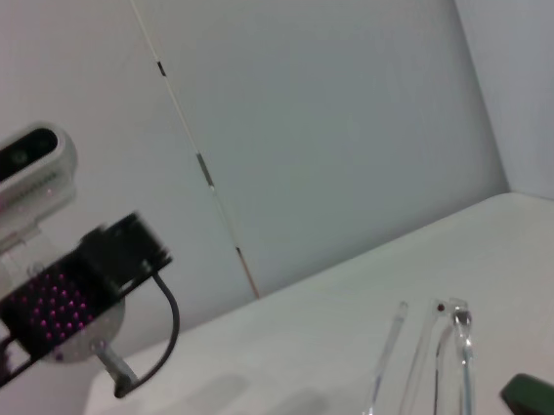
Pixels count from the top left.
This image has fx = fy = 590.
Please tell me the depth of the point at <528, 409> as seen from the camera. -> approximately 29.1 cm
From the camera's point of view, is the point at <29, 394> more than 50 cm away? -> yes
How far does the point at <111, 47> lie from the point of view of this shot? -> approximately 67.1 cm
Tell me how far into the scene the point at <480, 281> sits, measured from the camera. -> approximately 60.3 cm
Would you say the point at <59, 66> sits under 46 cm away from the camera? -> no
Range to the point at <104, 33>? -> approximately 66.6 cm
